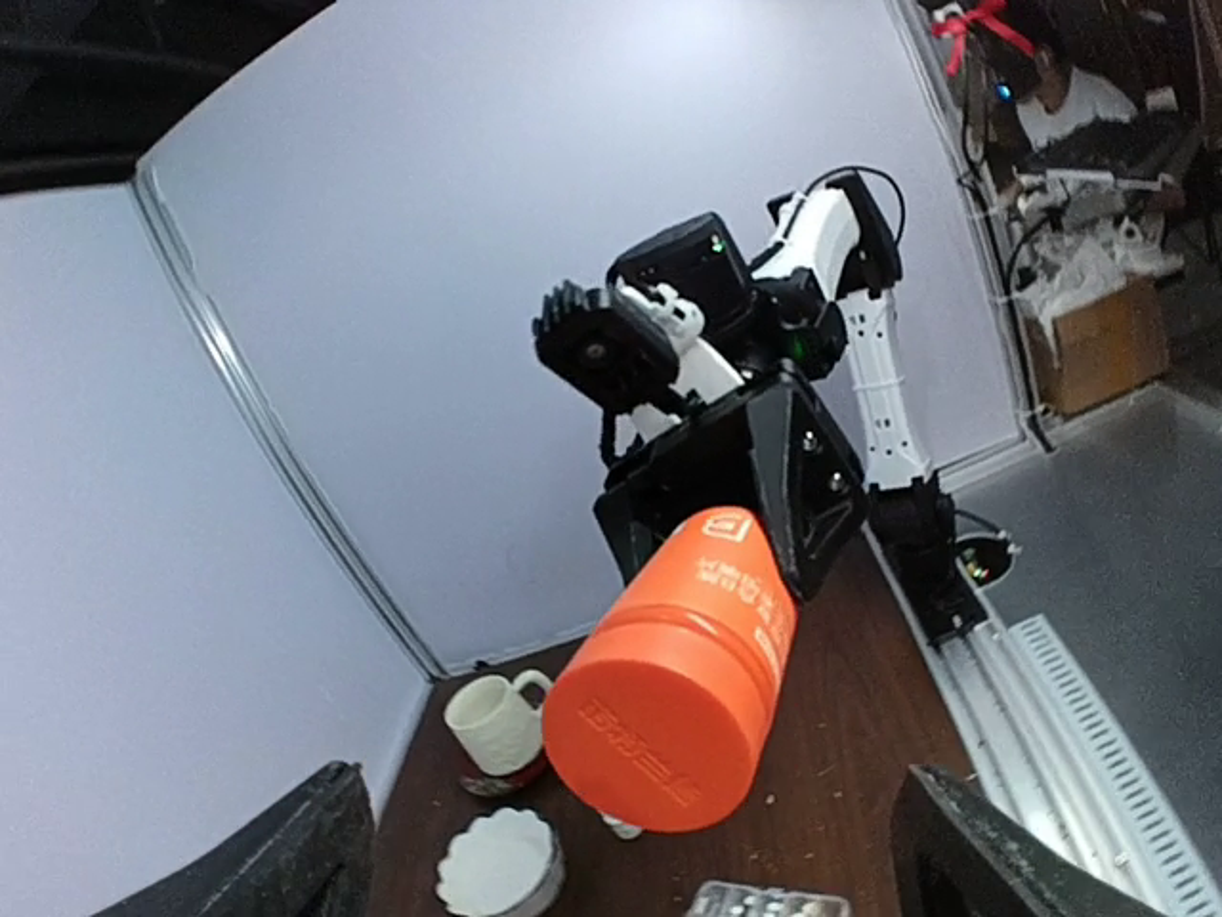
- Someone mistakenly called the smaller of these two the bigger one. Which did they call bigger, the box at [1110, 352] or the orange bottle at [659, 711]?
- The orange bottle.
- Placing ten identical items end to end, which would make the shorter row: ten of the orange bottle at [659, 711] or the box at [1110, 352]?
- The orange bottle.
